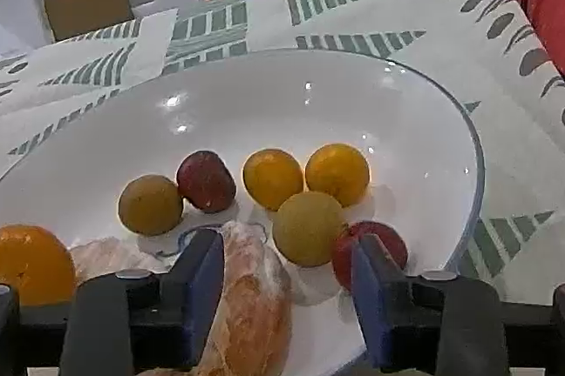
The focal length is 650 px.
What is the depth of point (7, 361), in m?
0.076
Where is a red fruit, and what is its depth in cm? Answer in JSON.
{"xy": [205, 182], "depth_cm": 26.3}
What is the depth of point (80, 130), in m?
0.301
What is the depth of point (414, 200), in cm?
22.4
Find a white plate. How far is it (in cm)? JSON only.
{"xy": [297, 103], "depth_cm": 29.3}
